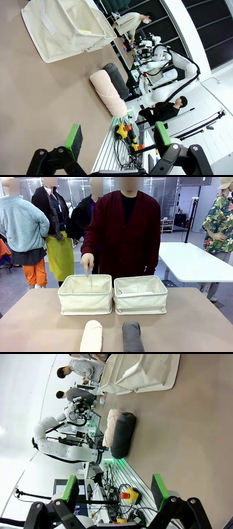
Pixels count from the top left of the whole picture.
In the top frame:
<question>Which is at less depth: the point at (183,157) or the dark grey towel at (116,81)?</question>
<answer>The point at (183,157).</answer>
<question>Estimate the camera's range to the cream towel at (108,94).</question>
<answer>Roughly 52.2 centimetres.</answer>
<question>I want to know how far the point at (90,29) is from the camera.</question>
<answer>Roughly 53.8 centimetres.</answer>
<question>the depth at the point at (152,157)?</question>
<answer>Roughly 112.3 centimetres.</answer>
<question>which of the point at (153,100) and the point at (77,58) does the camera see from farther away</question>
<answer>The point at (153,100).</answer>
